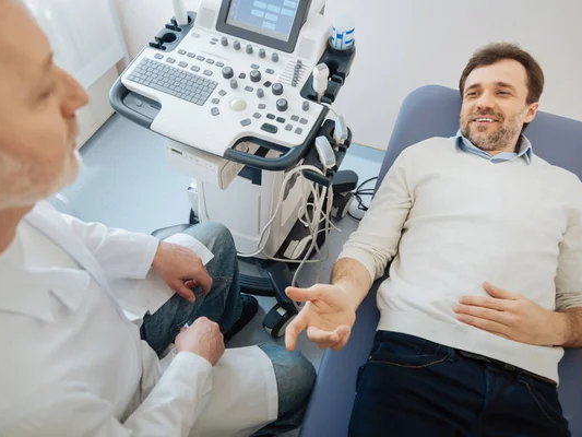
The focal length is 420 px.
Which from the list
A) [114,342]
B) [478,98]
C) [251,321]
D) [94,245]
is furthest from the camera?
[251,321]

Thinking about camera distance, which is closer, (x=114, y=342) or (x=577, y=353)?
(x=114, y=342)

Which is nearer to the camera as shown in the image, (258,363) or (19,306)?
(19,306)

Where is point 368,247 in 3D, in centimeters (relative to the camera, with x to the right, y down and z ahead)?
(22, 8, 118)

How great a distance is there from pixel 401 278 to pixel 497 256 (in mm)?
246

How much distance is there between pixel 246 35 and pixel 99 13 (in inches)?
45.6

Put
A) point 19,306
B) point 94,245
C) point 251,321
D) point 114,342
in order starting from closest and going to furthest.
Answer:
point 19,306
point 114,342
point 94,245
point 251,321

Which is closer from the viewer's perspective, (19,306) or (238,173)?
(19,306)

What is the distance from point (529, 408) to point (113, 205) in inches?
71.5

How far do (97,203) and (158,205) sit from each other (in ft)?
0.95

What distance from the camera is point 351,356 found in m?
1.16

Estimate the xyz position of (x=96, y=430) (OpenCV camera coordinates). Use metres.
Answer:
(-0.33, 0.36, 0.73)

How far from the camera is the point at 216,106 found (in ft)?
3.92

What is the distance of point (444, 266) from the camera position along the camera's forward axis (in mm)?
1103

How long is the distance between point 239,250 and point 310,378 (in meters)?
0.73

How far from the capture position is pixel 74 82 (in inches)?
27.7

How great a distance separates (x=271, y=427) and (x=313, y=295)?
48 cm

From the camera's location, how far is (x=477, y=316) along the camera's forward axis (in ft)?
3.32

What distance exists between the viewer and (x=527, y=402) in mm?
947

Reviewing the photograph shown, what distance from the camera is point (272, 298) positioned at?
176 cm

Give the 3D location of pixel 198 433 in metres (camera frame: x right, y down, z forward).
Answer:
(-0.22, 0.51, 1.01)

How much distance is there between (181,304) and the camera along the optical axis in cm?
117

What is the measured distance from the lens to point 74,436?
2.29 feet
